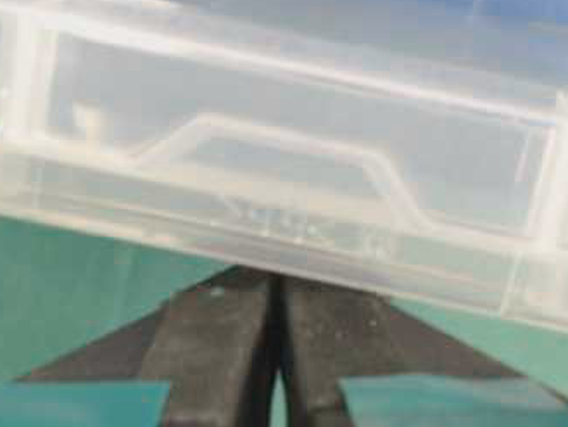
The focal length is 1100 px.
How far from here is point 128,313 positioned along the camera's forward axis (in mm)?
308

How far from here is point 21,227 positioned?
304 millimetres

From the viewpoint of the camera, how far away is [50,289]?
308 millimetres

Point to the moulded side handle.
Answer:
(282, 177)

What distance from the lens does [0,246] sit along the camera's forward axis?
306mm
